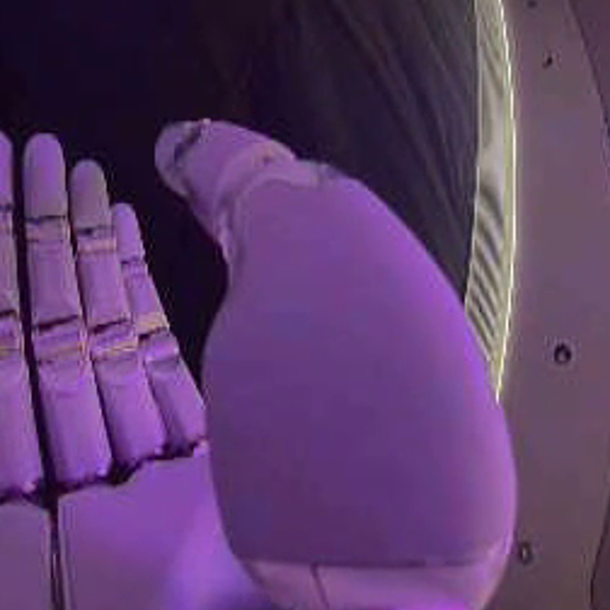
Find the distance between the spot at (x=320, y=129) and the camera. In inches, please. Just the number. 34.5
Depth of the spot at (x=398, y=177) from the viewer? In inches, please. Just the number. 46.3
Estimate how far the spot at (x=398, y=177) lies from the spot at (x=403, y=73) in the physical scene. In inches, please. Just the number. 14.0
Compute the depth of the spot at (x=403, y=73) in camera coordinates. In inches, please. Just the number. 45.9
Is the spot at (x=502, y=214) at a shallower depth than the spot at (x=427, y=44)? Answer yes or no. No.
